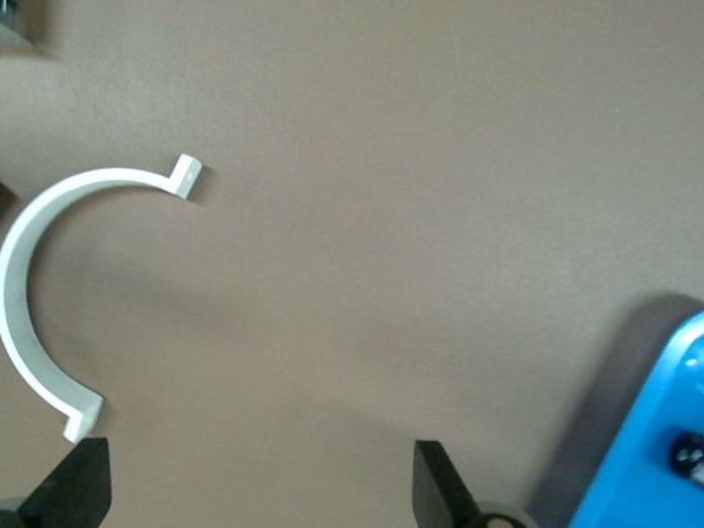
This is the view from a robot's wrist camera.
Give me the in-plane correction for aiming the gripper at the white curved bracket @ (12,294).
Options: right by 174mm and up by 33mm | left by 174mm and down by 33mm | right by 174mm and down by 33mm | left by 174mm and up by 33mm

left by 174mm and up by 33mm

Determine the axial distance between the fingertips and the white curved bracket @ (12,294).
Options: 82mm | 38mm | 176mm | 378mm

176mm

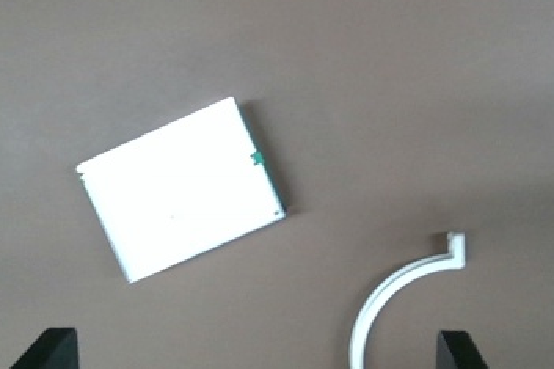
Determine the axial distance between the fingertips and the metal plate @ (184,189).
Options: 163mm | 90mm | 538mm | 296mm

296mm

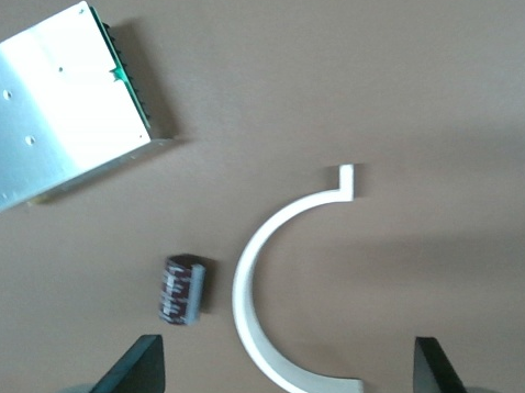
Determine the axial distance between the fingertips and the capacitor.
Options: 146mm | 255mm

146mm

